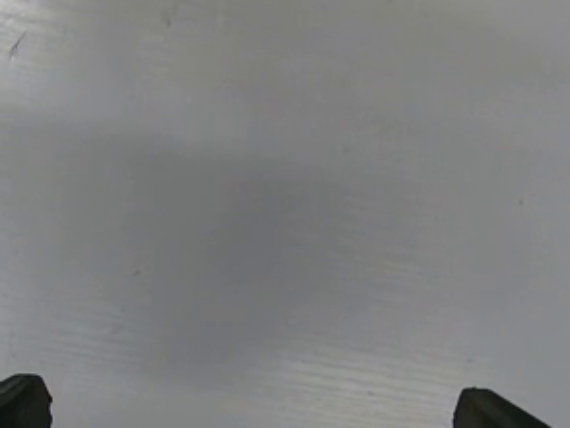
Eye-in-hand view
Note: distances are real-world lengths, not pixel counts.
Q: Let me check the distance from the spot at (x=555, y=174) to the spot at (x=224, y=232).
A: 137 mm
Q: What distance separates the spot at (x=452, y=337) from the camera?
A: 322 mm
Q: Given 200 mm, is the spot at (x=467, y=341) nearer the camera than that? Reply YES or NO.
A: NO
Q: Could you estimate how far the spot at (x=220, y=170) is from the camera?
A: 281 mm
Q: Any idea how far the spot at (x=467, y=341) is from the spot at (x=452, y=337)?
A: 8 mm
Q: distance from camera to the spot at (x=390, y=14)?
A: 282 mm
